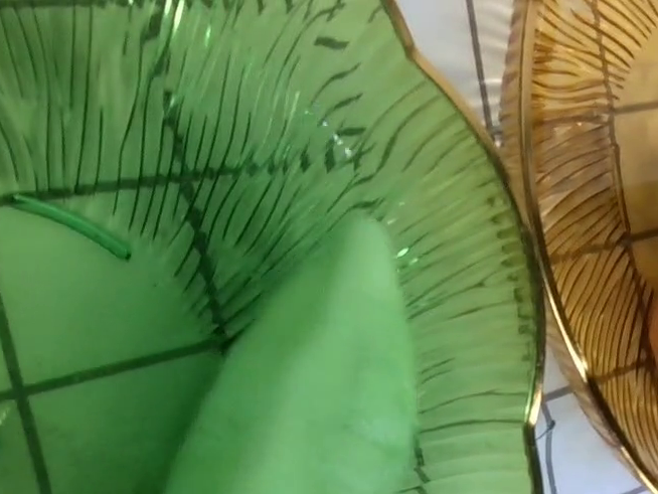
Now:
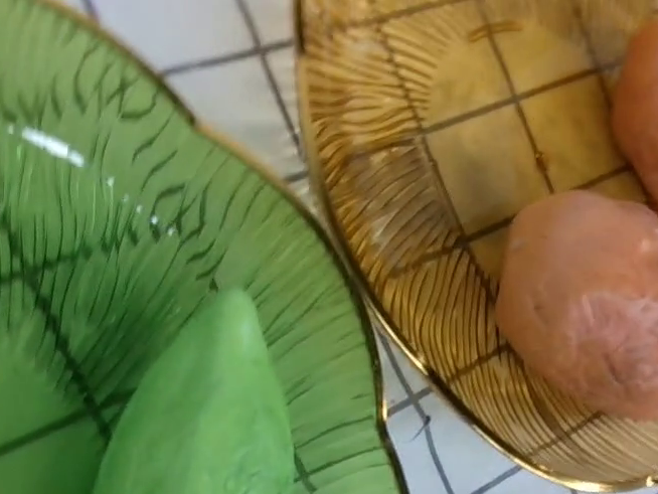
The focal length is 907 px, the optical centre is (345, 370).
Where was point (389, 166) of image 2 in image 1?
[571, 141]
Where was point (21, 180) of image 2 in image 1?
[200, 75]
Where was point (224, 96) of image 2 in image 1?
[421, 25]
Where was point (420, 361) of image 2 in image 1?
[582, 365]
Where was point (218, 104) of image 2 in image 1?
[421, 34]
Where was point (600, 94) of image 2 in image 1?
out of view
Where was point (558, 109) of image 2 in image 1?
out of view
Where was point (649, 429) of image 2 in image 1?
out of view
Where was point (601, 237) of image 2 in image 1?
out of view
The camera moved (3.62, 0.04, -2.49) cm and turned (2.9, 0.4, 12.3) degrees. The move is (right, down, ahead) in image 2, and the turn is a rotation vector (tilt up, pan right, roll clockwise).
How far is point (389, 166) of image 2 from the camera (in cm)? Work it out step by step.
Match in image 1: (571, 141)
Lens distortion: small
With the camera's turn undone = (571, 141) rotated by (-2.9, -0.4, -12.3) degrees = (513, 148)
Parallax in x = 513 - 389 = 124 px
Pixels from centre = 513 - 345 = 168 px
Depth = (focal length * move right - pixels from centre * move ahead) / parallax = (907 * 3.62 - 168 * (-2.49)) / 124 = (3283.34 - (-418.32)) / 124 = 3701.66 / 124 = 29.9 cm
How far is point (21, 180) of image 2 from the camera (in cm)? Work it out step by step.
Match in image 1: (200, 75)
Lens distortion: small
With the camera's turn undone = (200, 75) rotated by (-2.9, -0.4, -12.3) degrees = (142, 162)
Parallax in x = 142 - 21 = 121 px
Pixels from centre = 142 - 345 = -203 px
Depth = (focal length * move right - pixels from centre * move ahead) / parallax = (907 * 3.62 - (-203) * (-2.49)) / 121 = (3283.34 - 505.47) / 121 = 2777.87 / 121 = 23.0 cm
